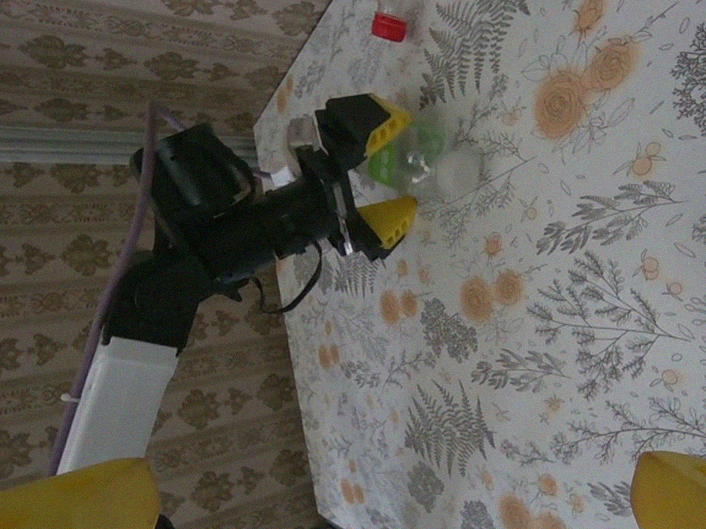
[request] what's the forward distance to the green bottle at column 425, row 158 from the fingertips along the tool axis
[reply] 15.1 in
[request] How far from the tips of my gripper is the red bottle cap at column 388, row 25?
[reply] 17.5 in
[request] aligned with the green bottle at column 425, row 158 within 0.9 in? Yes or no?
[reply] No
